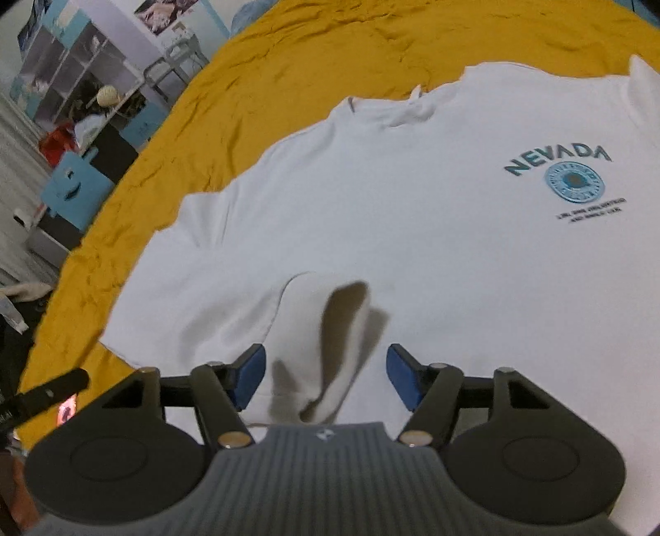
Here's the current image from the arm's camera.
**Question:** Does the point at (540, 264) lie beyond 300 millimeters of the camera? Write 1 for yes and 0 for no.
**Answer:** 0

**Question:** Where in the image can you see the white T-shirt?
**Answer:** (413, 231)

